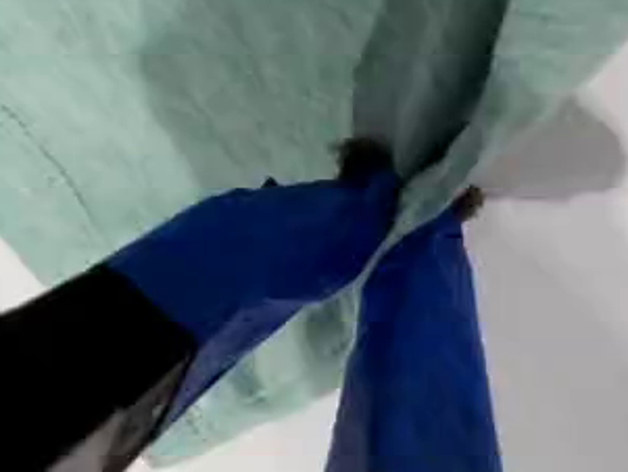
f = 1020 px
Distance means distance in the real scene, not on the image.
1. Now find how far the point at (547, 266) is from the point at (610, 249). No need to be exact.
approx. 1 centimeter
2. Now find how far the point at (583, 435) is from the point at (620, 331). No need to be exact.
approx. 2 centimeters
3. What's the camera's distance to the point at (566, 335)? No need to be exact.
approx. 15 centimeters
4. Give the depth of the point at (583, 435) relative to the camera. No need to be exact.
approx. 16 centimeters
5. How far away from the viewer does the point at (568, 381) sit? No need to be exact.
approx. 15 centimeters
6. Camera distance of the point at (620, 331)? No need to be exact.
approx. 14 centimeters
